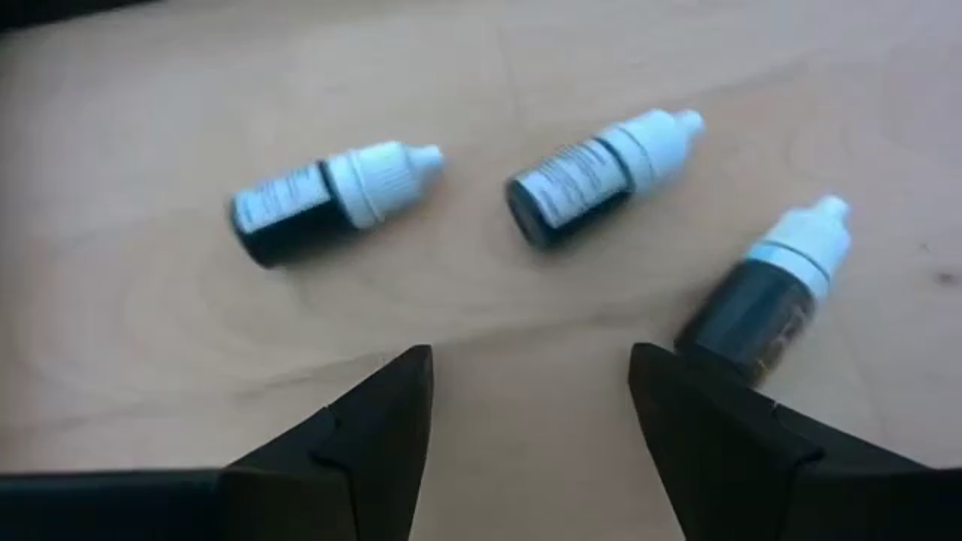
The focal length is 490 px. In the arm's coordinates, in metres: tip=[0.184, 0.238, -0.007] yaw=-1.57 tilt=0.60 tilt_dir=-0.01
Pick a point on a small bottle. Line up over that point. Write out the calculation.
Small bottle: at (620, 164)
Where the gripper would land: (527, 362)
Offset right in the image: about 0.021 m
Offset up in the image: about 0.043 m
Image right, in the arm's axes = (cos(yaw), sin(yaw)) = (cos(-1.57), sin(-1.57)) = (0.001, -1.000)
Image up, in the arm's axes = (-sin(yaw), cos(yaw)) = (1.000, 0.001)
Move = offset right * image right + offset up * image up = 0.021 * (0.001, -1.000) + 0.043 * (1.000, 0.001) = (0.043, -0.021) m
Target = tip + move = (0.184, 0.238) + (0.043, -0.021) = (0.227, 0.217) m
Distance to move = sqrt(0.043^2 + (-0.021)^2) = 0.048 m
Lined up already (within 0.02 m)? 0.048 >= 0.02, so no
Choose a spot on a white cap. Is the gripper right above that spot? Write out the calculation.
White cap: at (382, 173)
Where the gripper would land: (527, 362)
Offset right in the image: about -0.034 m
Offset up in the image: about 0.043 m
Image right, in the arm's axes = (cos(yaw), sin(yaw)) = (cos(-1.57), sin(-1.57)) = (0.001, -1.000)
Image up, in the arm's axes = (-sin(yaw), cos(yaw)) = (1.000, 0.001)
Move = offset right * image right + offset up * image up = -0.034 * (0.001, -1.000) + 0.043 * (1.000, 0.001) = (0.043, 0.034) m
Target = tip + move = (0.184, 0.238) + (0.043, 0.034) = (0.227, 0.272) m
Distance to move = sqrt(0.043^2 + 0.034^2) = 0.055 m
Lined up (within 0.02 m)? 0.055 >= 0.02, so no
